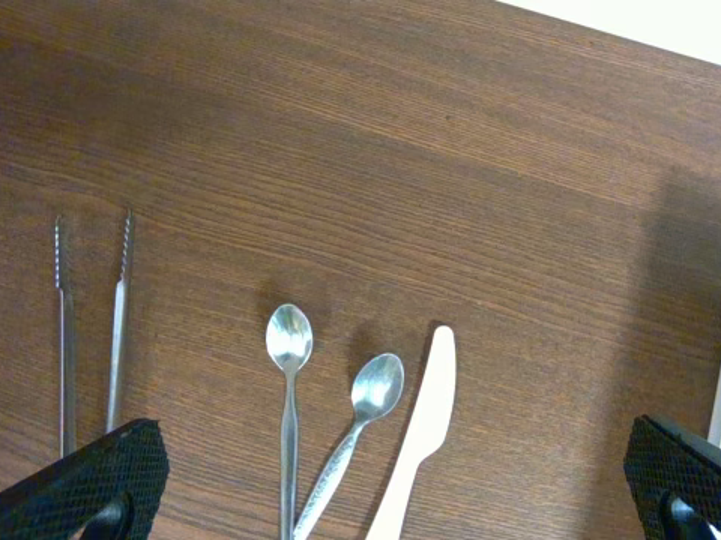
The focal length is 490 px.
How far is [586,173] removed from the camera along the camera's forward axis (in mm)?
346

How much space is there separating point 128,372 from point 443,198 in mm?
228

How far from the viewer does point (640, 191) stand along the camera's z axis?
13.51 inches

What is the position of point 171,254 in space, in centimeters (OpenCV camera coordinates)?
(-11.9, -1.0, 32.1)

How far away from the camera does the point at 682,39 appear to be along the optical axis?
1.212ft

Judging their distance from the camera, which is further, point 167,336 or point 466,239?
point 466,239

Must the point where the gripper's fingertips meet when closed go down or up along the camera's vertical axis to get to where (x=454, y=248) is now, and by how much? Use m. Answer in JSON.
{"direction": "up", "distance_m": 0.049}

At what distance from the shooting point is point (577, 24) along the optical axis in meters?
0.383

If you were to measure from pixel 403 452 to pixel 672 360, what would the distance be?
0.623 ft

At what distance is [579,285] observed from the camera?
0.321 meters

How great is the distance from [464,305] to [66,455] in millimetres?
249

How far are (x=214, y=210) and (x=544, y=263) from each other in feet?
0.737

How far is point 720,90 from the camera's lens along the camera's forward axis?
371mm

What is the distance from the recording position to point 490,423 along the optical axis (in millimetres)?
295

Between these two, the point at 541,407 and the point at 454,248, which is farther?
the point at 454,248

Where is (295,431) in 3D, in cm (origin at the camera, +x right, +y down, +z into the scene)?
(-3.8, 9.6, 29.2)

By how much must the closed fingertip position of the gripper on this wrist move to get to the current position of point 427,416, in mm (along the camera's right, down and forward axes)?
(34, 55, 199)

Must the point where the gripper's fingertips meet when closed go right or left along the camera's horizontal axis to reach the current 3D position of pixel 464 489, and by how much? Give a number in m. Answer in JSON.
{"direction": "right", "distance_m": 0.056}

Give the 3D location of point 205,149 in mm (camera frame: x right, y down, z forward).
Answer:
(-105, -83, 343)

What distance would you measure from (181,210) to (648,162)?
1.105ft

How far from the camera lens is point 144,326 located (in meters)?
0.308

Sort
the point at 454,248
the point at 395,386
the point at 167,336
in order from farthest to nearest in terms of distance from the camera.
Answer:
1. the point at 454,248
2. the point at 167,336
3. the point at 395,386

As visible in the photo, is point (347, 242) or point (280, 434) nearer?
point (280, 434)

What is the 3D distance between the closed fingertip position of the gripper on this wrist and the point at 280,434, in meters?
0.214

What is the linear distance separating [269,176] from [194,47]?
0.390 feet

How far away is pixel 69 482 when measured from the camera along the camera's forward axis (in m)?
0.073

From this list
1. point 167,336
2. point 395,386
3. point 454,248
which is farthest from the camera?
point 454,248
